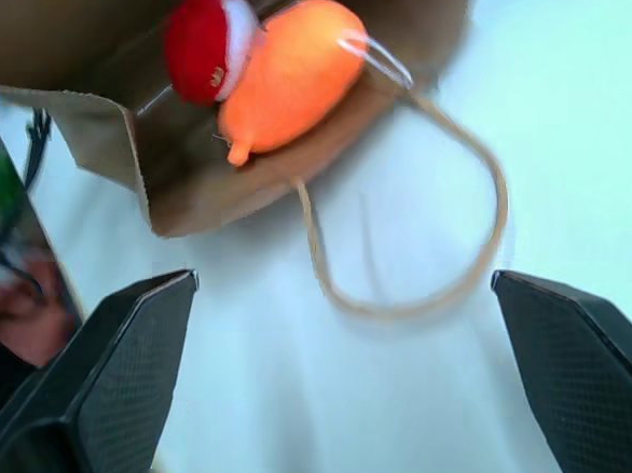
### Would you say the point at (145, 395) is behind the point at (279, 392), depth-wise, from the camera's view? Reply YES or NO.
NO.

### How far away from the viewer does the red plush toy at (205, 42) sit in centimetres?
19.2 cm.

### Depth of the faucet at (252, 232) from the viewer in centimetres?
Not in view.

